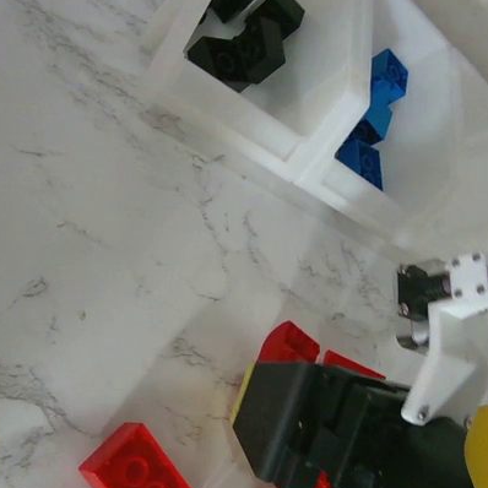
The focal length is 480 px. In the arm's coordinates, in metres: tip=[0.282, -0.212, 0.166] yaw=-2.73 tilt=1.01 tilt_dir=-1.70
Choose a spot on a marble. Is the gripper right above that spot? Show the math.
Marble: pixel (45, 261)
Where the gripper would land: (5, 421)
Offset right in the picture ~ 0.009 m
Offset up in the picture ~ 0.077 m
Picture right, in the arm's axes = (cos(yaw), sin(yaw)) = (cos(-2.73), sin(-2.73)) = (-0.916, -0.400)
Picture up, in the arm's axes = (-sin(yaw), cos(yaw)) = (0.400, -0.916)
Move = offset right * picture right + offset up * picture up = 0.009 * (-0.916, -0.400) + 0.077 * (0.400, -0.916) = (0.023, -0.074) m
New position = tip + move = (0.282, -0.212) + (0.023, -0.074) = (0.305, -0.286) m
Distance to move = sqrt(0.023**2 + (-0.074)**2) = 0.077 m
Lined up (within 0.02 m)? 0.077 >= 0.02, so no
